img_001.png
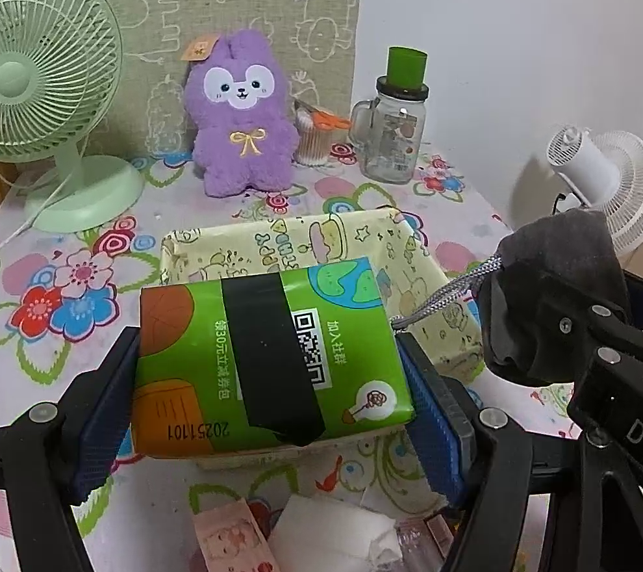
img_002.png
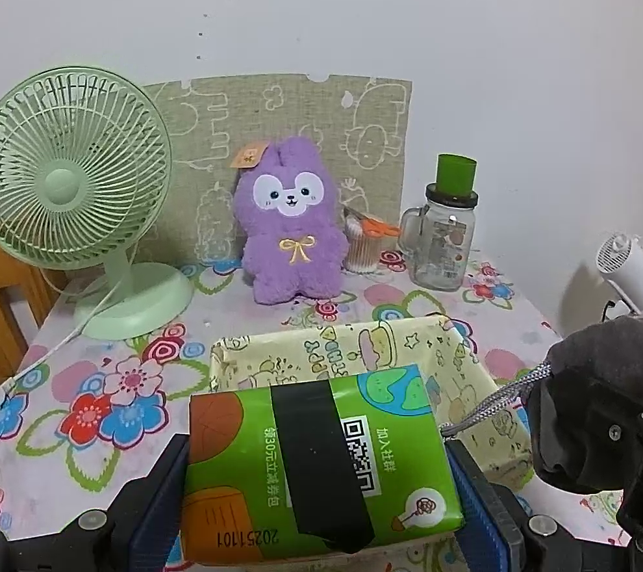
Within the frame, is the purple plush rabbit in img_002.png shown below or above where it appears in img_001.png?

below

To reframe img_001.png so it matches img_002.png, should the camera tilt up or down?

up

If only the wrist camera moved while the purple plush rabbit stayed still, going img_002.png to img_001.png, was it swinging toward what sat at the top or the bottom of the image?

the bottom

